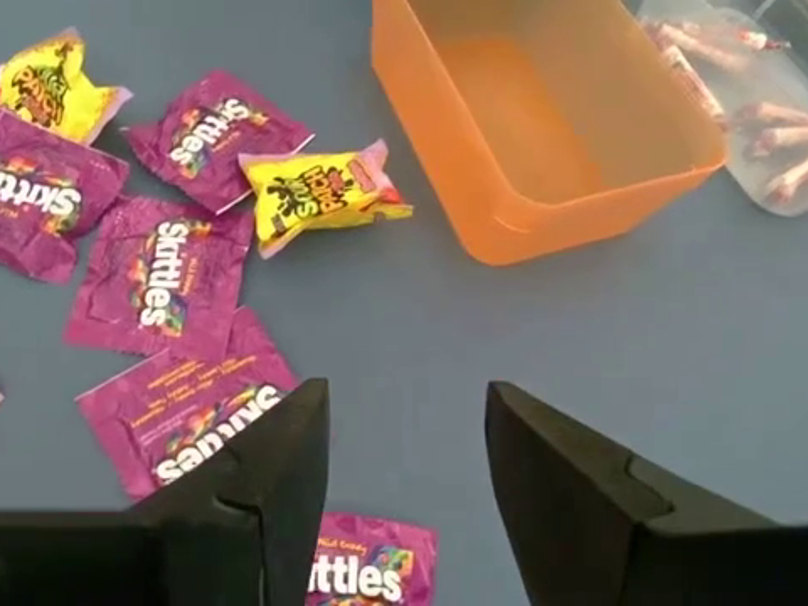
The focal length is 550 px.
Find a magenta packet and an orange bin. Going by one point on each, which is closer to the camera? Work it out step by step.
Magenta packet: pixel (24, 187), depth ≈ 25.4 cm
Orange bin: pixel (566, 140), depth ≈ 33.7 cm
Compare the depths: 25.4 < 33.7
Closer to the camera: magenta packet
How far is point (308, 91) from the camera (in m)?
0.323
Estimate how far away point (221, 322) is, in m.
0.249
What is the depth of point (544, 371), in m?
0.269
